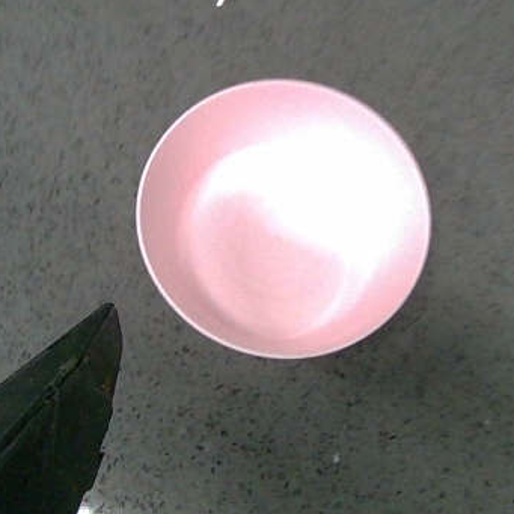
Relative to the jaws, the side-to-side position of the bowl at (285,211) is nineteen millimetres to the left.
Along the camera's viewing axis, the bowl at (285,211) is two hundred ninety-three millimetres out.
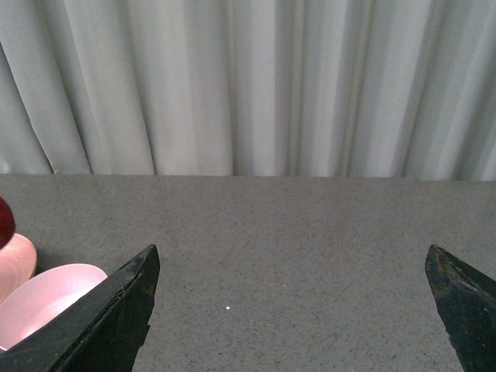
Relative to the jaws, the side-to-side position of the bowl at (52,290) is two hundred seventy-six millimetres to the left.
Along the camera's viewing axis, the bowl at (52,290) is four hundred sixteen millimetres out.
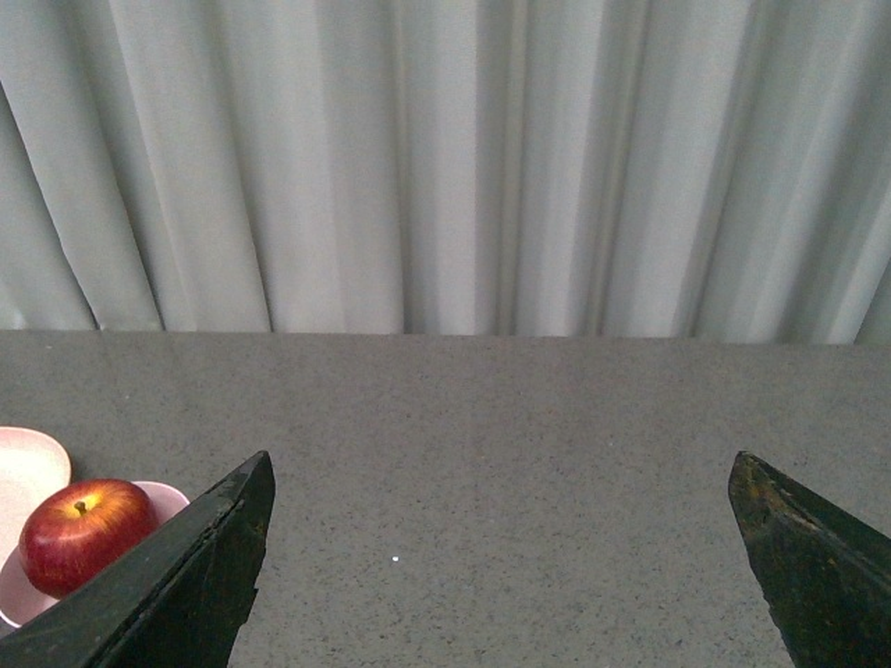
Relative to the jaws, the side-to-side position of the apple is two hundred thirty-five millimetres to the left.
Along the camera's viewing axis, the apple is three hundred fifty-one millimetres out.
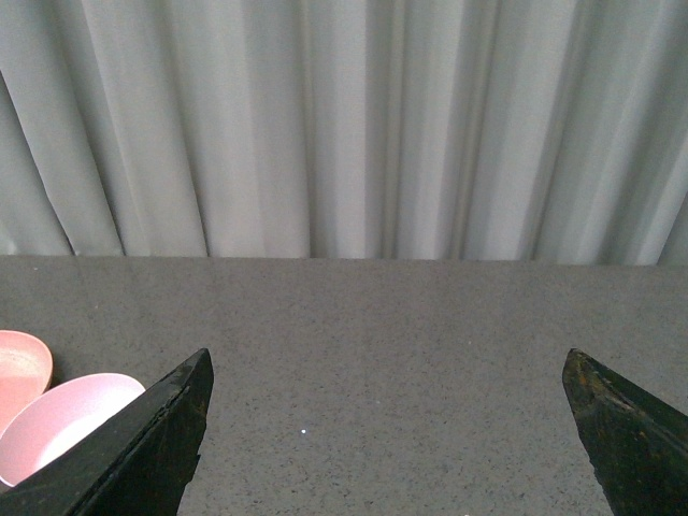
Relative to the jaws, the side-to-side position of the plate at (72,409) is two hundred seventy-seven millimetres to the left.
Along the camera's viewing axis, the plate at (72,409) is four hundred eighteen millimetres out.
